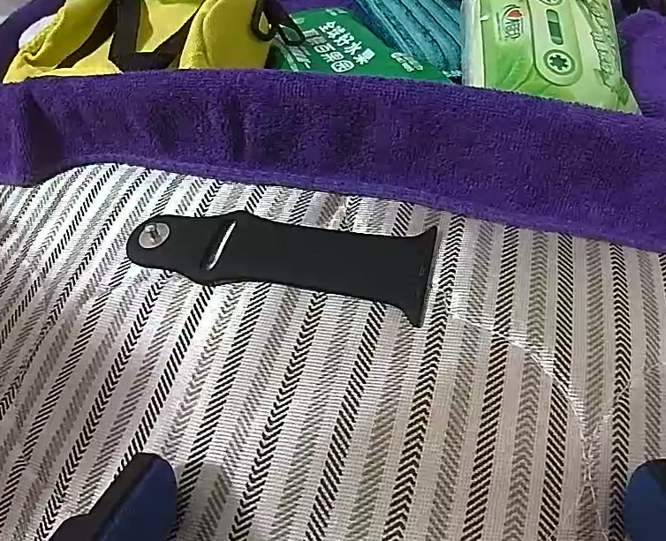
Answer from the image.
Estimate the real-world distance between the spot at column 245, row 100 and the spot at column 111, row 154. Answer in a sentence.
As the crow flies, the spot at column 245, row 100 to the spot at column 111, row 154 is 6.7 cm.
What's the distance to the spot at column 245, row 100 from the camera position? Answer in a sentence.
Relative to the camera, the spot at column 245, row 100 sits at a depth of 15.4 cm.
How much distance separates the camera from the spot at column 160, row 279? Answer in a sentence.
The spot at column 160, row 279 has a depth from the camera of 15.3 cm.
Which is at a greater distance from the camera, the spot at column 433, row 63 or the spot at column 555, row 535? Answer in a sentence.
Between the spot at column 433, row 63 and the spot at column 555, row 535, the greater distance from the camera belongs to the spot at column 433, row 63.
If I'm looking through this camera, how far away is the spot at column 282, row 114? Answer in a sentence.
The distance from the camera to the spot at column 282, row 114 is 15.4 cm.
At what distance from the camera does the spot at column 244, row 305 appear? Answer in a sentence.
Relative to the camera, the spot at column 244, row 305 sits at a depth of 14.4 cm.
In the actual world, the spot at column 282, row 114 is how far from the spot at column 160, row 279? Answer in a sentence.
The straight-line distance between the spot at column 282, row 114 and the spot at column 160, row 279 is 5.9 cm.
